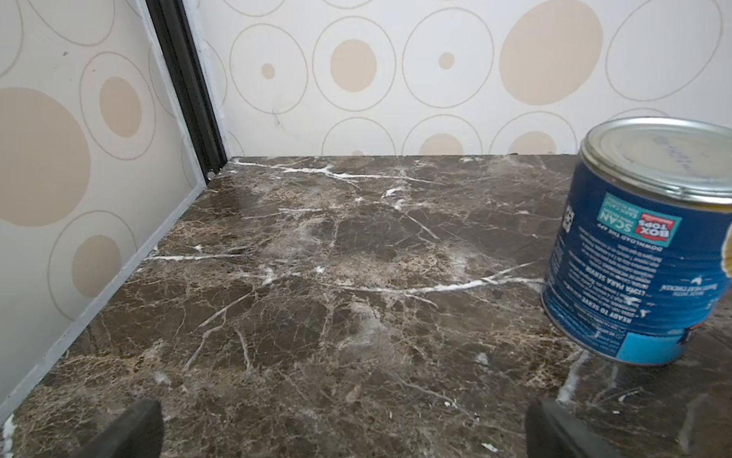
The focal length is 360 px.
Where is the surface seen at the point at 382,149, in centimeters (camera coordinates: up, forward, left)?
(10.3, 49.9, -2.0)

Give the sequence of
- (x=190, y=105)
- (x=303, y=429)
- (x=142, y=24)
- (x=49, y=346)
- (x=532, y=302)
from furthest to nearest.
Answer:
1. (x=190, y=105)
2. (x=142, y=24)
3. (x=49, y=346)
4. (x=532, y=302)
5. (x=303, y=429)

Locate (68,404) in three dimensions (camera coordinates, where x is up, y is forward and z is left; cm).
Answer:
(-10.4, 22.3, 19.1)

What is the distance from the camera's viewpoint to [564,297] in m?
0.241

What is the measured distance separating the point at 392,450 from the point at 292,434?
0.056 metres

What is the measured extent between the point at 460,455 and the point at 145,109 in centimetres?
44.6

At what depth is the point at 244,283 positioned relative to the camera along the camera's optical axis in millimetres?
298

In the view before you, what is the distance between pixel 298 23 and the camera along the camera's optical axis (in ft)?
1.394

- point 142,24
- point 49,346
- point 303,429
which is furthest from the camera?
point 142,24

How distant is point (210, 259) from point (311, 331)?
0.129m

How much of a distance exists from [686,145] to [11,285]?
464 mm

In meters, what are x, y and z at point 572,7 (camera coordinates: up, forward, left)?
(0.222, 0.394, -0.218)

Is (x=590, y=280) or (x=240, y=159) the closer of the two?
(x=590, y=280)

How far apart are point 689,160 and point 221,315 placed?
299 mm

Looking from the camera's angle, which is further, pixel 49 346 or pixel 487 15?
pixel 487 15

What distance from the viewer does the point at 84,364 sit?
24.4cm

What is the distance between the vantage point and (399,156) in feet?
1.501

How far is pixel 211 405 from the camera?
0.219 meters

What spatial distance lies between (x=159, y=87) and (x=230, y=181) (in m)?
0.142

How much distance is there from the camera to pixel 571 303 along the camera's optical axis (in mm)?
236

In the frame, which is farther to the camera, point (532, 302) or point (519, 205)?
point (519, 205)

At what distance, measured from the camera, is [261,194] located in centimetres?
40.7

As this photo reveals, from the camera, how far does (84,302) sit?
339mm
